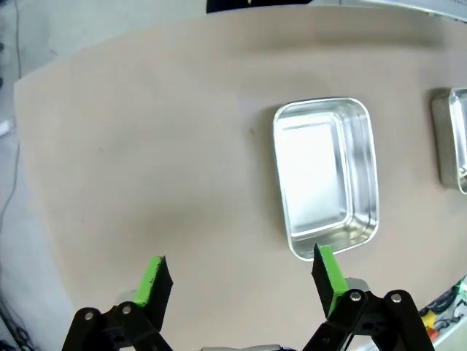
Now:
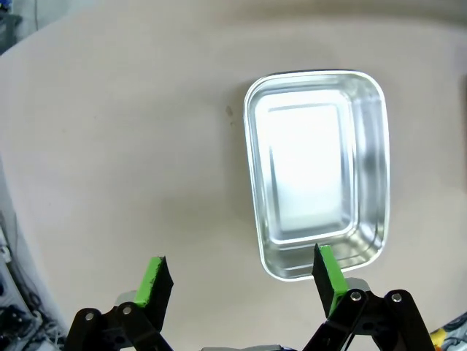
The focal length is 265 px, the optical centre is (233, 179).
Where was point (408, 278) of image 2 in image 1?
[397, 259]
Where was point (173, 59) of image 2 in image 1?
[204, 89]
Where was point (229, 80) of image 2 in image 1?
[250, 107]
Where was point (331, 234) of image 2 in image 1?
[332, 225]
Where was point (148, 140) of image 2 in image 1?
[185, 156]
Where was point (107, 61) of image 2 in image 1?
[144, 89]
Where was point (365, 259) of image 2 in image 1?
[363, 239]
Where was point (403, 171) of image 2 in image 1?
[383, 171]
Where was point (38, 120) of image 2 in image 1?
[72, 139]
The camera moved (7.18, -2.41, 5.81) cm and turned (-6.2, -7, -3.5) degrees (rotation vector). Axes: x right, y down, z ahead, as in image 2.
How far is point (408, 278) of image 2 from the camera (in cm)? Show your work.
In image 1: (397, 259)
Lens distortion: too large to triangulate
Depth by eye ~ 30.3 cm
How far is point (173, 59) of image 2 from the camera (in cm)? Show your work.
In image 1: (204, 89)
Lens distortion: too large to triangulate
Depth by eye ~ 24.9 cm
